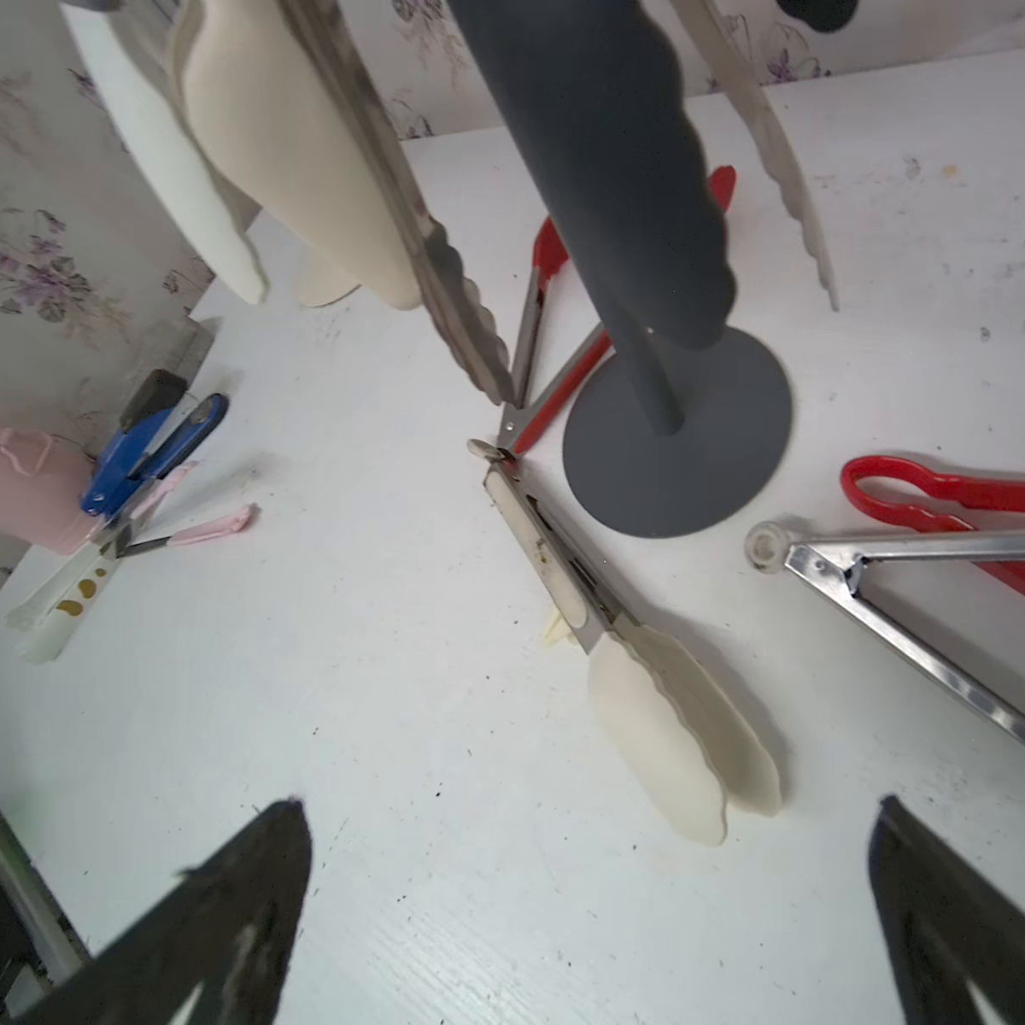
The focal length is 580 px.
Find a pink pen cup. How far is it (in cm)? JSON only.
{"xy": [21, 475], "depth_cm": 51.2}
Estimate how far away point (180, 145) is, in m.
0.173
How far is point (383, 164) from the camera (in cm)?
17.5
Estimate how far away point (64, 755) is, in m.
0.447
